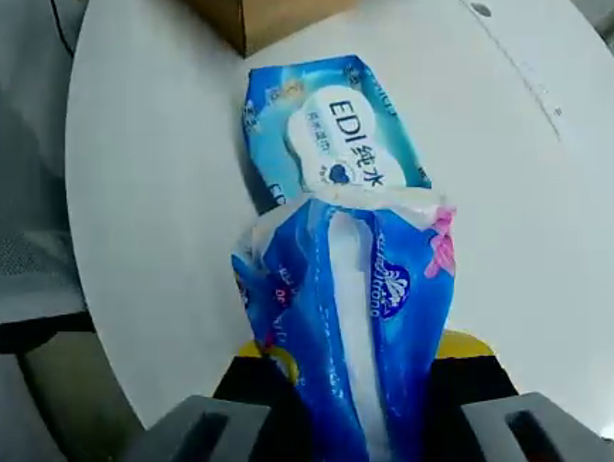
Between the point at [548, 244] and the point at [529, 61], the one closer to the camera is the point at [548, 244].
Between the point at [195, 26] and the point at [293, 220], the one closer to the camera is the point at [293, 220].
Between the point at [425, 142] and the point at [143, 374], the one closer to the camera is the point at [143, 374].
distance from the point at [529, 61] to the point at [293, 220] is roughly 46.8 centimeters
